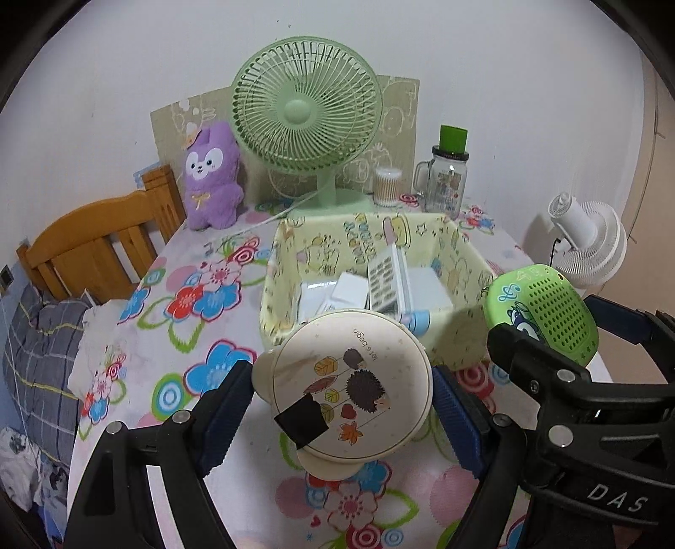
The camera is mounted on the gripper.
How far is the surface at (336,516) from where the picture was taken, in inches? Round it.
6 inches
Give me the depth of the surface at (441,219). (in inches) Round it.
11 inches
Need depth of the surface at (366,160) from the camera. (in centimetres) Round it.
52 centimetres
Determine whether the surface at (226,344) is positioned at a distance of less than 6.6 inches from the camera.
no
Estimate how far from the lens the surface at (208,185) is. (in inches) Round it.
16 inches
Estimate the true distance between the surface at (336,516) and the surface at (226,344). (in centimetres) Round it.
21 centimetres
